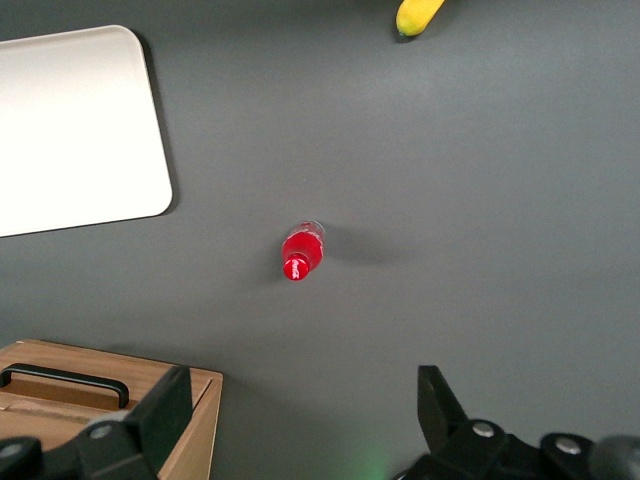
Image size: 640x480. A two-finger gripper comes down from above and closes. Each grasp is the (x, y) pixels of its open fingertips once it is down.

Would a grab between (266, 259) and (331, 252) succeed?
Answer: Yes

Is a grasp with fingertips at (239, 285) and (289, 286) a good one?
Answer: No

